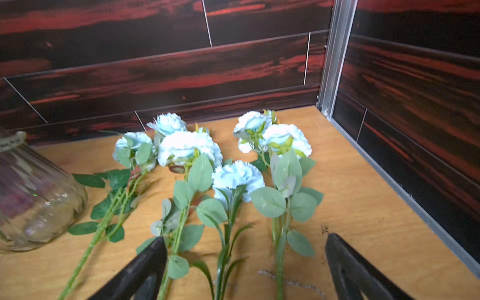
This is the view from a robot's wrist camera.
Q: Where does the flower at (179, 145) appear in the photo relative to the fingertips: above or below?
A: The flower at (179, 145) appears above the fingertips in the photo.
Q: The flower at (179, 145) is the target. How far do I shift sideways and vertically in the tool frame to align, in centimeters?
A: You'd move 9.9 centimeters to the left and 2.2 centimeters down.
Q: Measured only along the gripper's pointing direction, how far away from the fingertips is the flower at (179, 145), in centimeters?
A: 16.7 centimeters.
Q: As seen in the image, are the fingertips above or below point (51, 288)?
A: The fingertips appear above point (51, 288) in the image.
